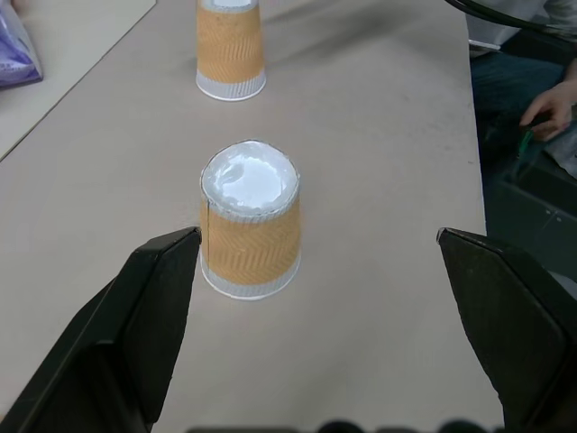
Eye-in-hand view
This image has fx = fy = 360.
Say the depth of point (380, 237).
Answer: 26.6 centimetres
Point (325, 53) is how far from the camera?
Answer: 40.2 centimetres
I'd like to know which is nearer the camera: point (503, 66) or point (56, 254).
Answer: Point (56, 254)
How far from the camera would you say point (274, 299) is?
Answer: 23.4 centimetres
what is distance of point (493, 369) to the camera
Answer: 7.7 centimetres
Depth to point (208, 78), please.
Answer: 33.1 centimetres
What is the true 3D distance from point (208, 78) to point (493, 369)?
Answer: 32.5 centimetres
